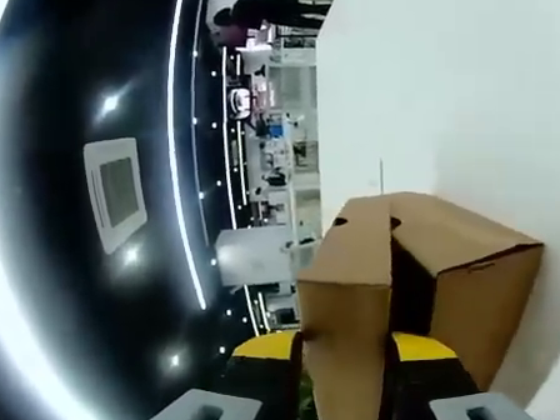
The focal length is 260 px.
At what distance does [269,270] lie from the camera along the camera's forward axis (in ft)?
18.231

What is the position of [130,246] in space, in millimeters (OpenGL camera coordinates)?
(-1752, -400, -2679)

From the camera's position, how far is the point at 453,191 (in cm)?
20.5

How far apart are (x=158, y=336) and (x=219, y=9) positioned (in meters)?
6.525

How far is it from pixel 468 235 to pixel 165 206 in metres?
3.863

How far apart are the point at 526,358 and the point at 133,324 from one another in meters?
3.222

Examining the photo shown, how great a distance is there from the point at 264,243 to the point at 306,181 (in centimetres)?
157.0

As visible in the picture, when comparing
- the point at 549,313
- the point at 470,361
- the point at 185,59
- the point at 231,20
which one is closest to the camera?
the point at 549,313

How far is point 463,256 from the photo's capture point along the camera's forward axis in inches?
4.25

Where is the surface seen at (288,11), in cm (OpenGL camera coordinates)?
(-3.7, 215.8, -229.8)

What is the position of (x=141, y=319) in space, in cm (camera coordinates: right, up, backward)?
(-170.0, -124.0, -262.6)

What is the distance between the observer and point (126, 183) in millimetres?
2323

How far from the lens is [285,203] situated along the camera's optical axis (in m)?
5.704

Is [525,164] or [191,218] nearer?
[525,164]

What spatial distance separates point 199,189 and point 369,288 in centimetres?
518.4

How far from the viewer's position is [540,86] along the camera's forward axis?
86 millimetres

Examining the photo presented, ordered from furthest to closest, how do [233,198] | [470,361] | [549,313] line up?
1. [233,198]
2. [470,361]
3. [549,313]

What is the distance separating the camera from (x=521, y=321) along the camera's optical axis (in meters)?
0.114

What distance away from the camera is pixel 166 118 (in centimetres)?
361.3

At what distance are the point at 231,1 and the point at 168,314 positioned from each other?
253.17 inches

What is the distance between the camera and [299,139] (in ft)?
9.686

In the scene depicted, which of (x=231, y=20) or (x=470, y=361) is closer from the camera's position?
(x=470, y=361)
